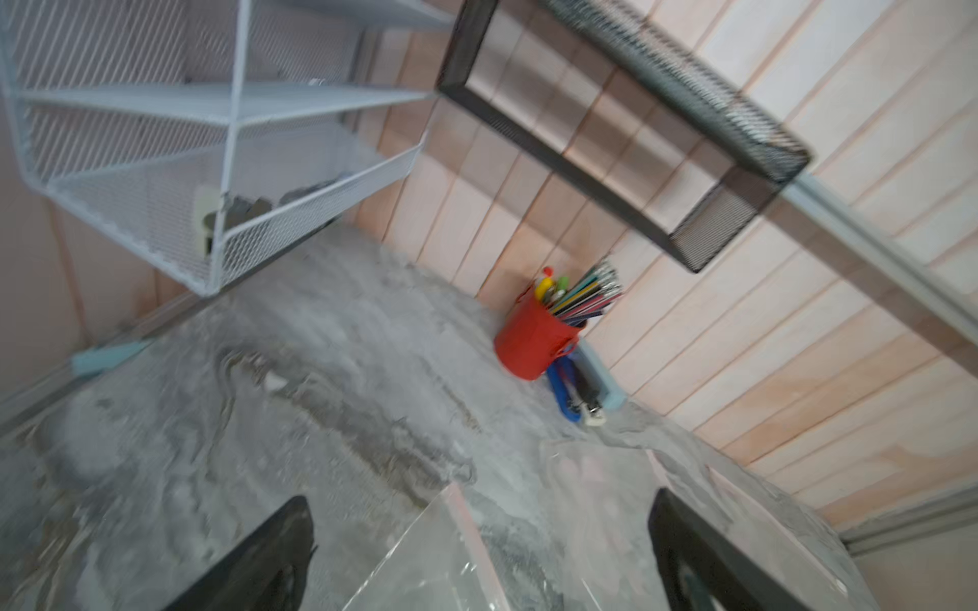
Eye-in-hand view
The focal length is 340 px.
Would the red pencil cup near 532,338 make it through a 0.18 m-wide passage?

Yes

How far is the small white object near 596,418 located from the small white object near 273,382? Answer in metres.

Straight line: 0.405 m.

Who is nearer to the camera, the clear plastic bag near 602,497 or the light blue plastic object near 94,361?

The light blue plastic object, I think.

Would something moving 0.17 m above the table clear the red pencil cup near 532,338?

Yes

